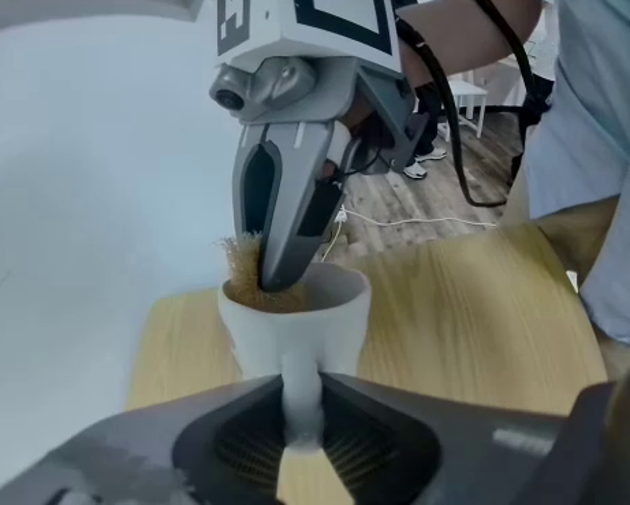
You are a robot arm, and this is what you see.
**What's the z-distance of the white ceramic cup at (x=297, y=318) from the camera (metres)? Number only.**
0.105

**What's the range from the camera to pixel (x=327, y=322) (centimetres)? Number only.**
10.8

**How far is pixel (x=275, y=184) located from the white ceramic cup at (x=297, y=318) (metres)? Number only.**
0.073

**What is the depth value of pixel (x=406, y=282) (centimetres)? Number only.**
20.6

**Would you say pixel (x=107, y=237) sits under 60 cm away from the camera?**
yes

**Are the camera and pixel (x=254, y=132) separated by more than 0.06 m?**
yes

